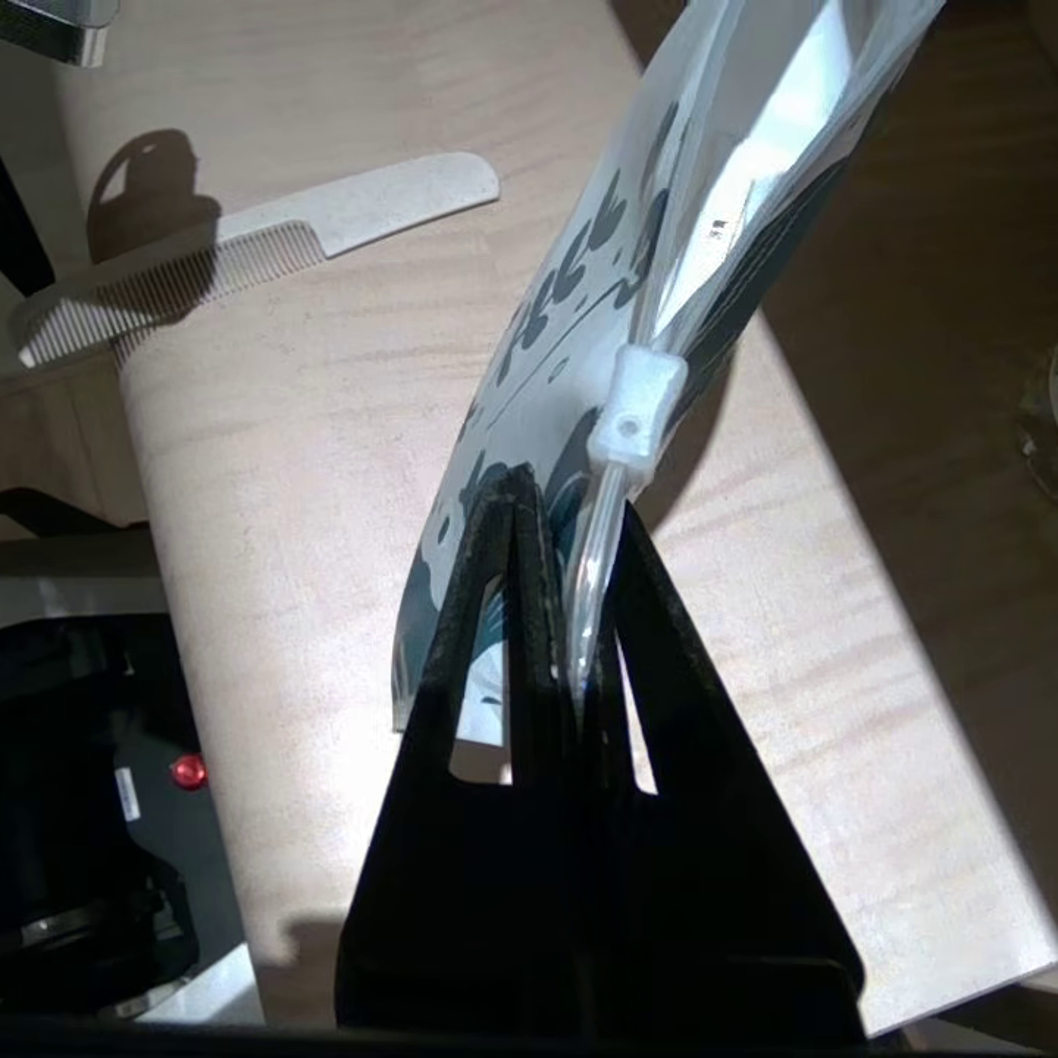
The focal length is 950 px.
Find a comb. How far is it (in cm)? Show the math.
Pixel: (271, 240)
Endpoints: (14, 340), (483, 159)
Apparent span = sqrt((483 - 14)^2 + (340 - 159)^2) = 503 px
True span ≈ 16.9 cm
Distance = focal length * true span / apparent span = 950 * 16.9 / 503 = 31.9 cm
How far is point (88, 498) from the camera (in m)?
1.12
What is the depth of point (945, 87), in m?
0.35
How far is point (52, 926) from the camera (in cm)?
75.5
